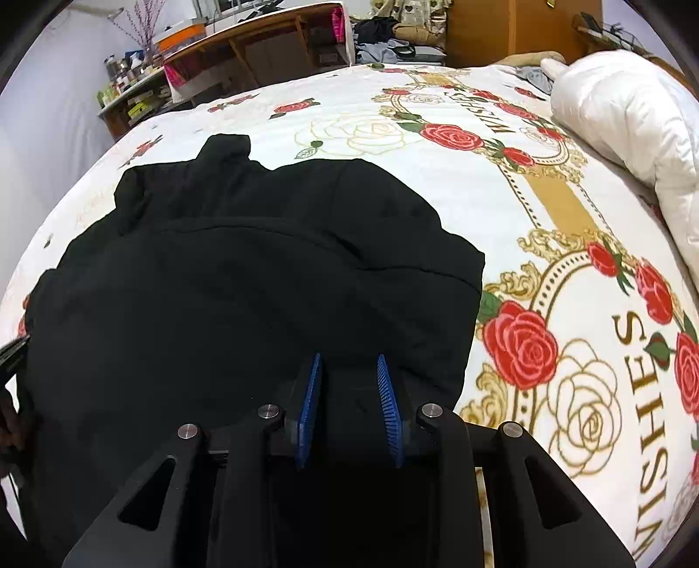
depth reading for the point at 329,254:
12.3 centimetres
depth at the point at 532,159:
28.2 centimetres
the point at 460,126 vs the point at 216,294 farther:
the point at 460,126
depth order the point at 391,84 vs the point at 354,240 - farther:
the point at 391,84
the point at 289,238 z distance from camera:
12.4 centimetres
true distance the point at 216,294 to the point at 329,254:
5.7 centimetres
